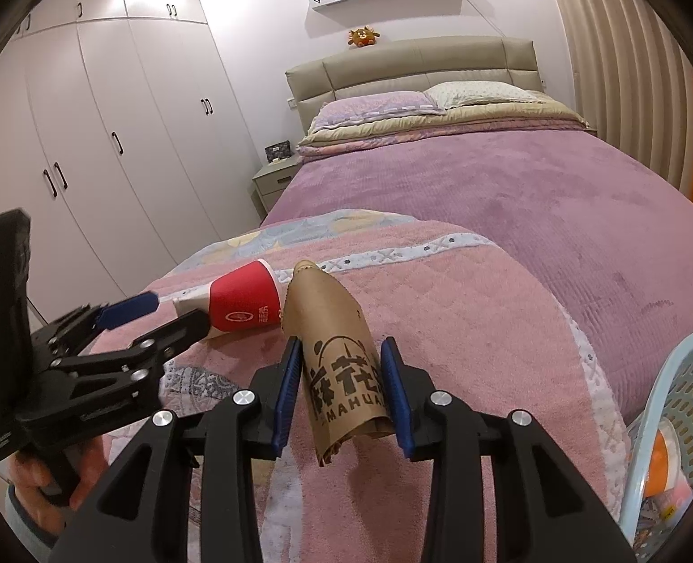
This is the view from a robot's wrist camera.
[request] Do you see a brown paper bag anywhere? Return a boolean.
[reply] true
